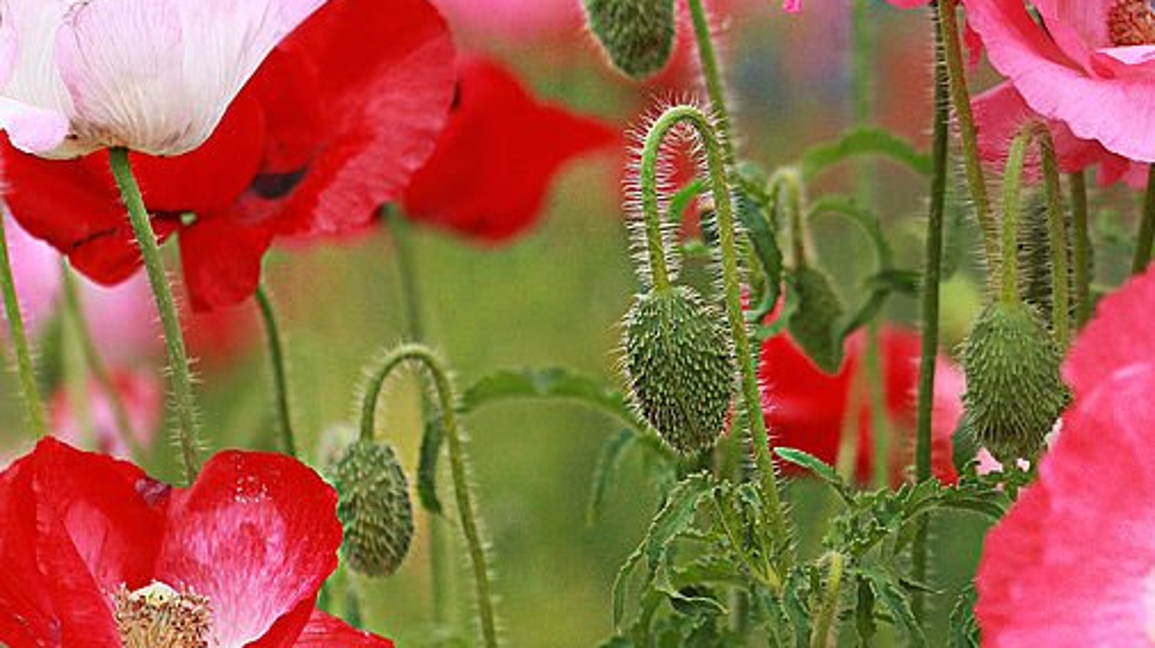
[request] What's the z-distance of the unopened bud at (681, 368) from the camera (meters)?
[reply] 0.576 m or so.
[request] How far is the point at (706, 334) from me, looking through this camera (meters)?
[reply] Roughly 0.578 m from the viewpoint.
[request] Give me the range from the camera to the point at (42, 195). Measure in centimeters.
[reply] The camera is 62.2 cm from the point at (42, 195).
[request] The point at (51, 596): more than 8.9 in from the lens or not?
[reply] Yes.
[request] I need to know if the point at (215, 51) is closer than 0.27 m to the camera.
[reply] No.
